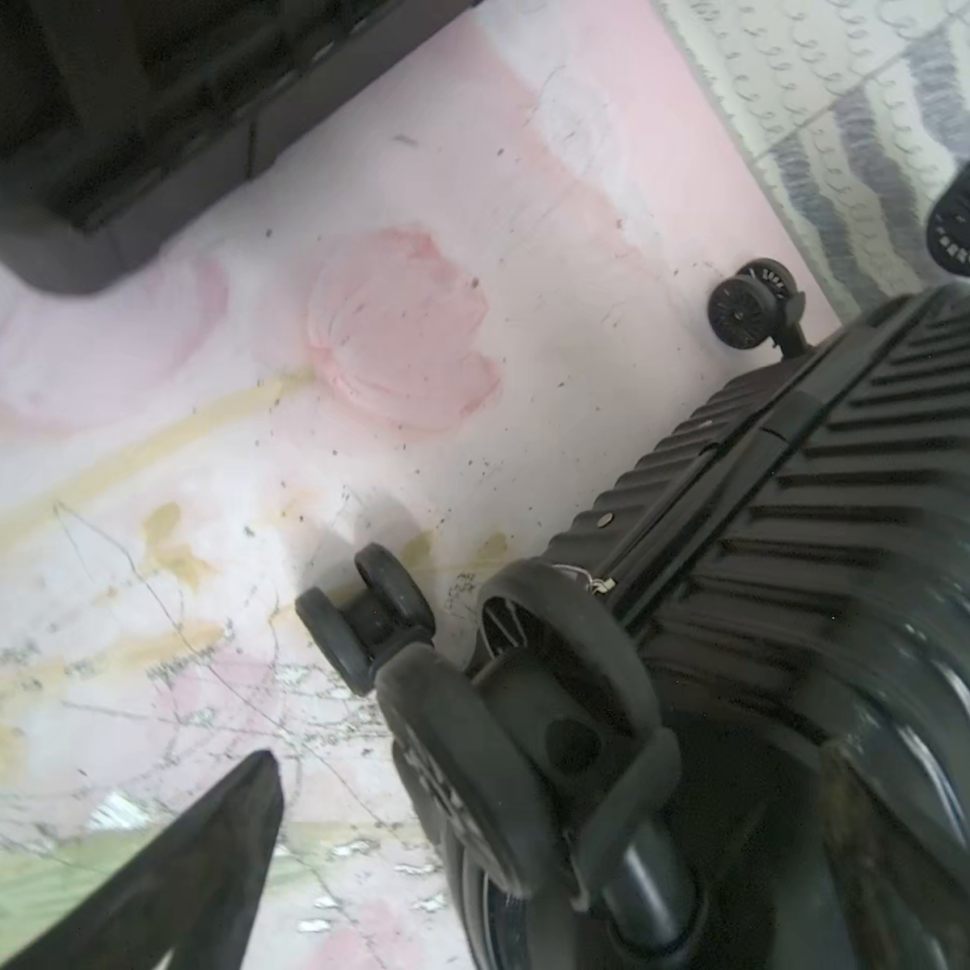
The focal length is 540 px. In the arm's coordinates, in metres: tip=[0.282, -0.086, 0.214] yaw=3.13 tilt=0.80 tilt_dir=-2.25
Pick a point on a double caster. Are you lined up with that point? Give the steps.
Double caster: pixel (524, 672)
Spot straight below the gripper: (547, 777)
Error right in the picture ≈ 0.004 m
Error up in the picture ≈ 0.014 m
Picture right, in the arm's axes = (cos(yaw), sin(yaw)) = (cos(3.13), sin(3.13)) = (-1.000, 0.012)
Picture up, in the arm's axes = (-sin(yaw), cos(yaw)) = (-0.012, -1.000)
Move = error right × picture right + error up × picture up = 0.004 × (-1.000, 0.012) + 0.014 × (-0.012, -1.000) = (-0.004, -0.014) m
New position = tip + move = (0.282, -0.086) + (-0.004, -0.014) = (0.278, -0.100) m
Length of the move = √((-0.004)² + (-0.014)²) = 0.015 m
Lined up (within 0.02 m)? 0.015 < 0.02, so yes
